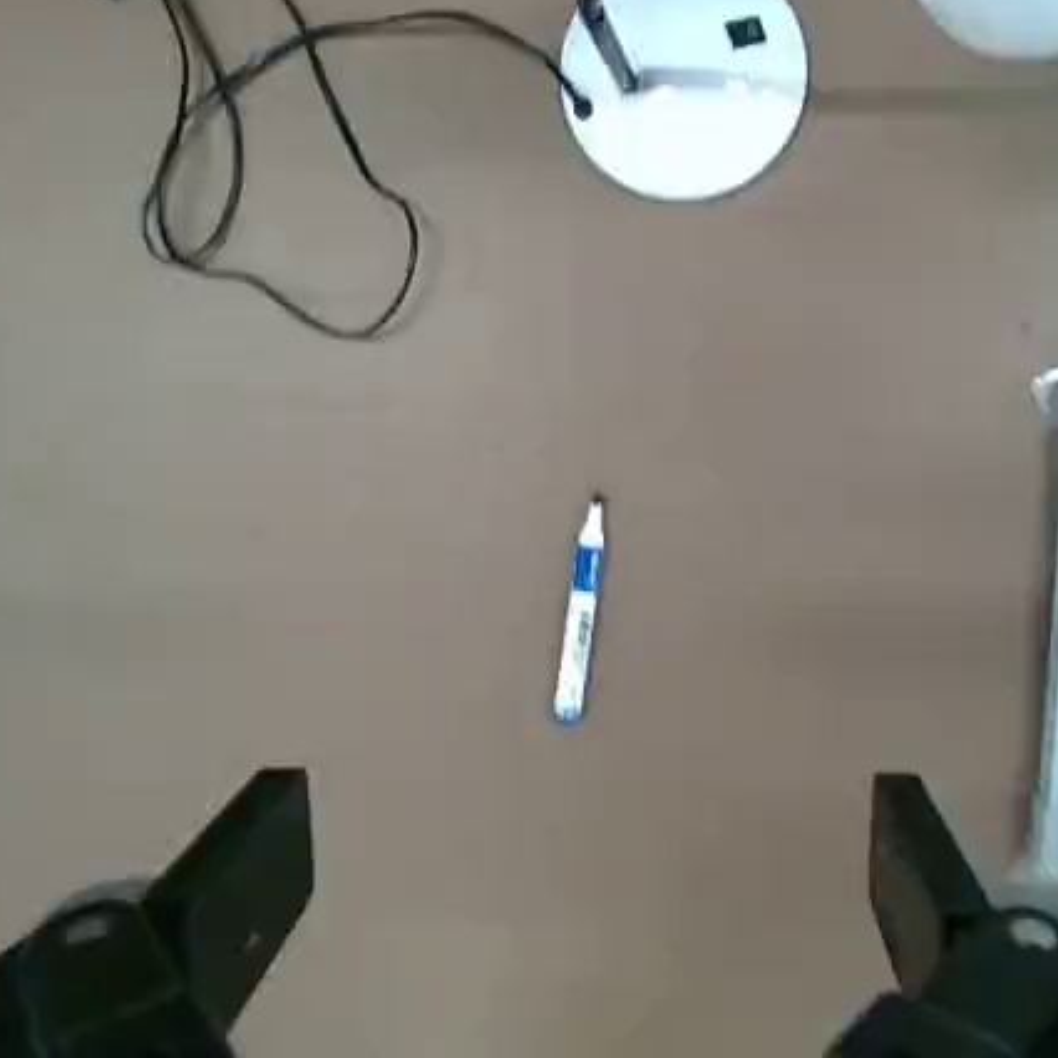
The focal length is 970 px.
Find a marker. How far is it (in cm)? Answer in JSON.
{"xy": [589, 542], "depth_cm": 56.1}
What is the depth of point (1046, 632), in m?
0.565
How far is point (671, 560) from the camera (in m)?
0.570
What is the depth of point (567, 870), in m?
0.583
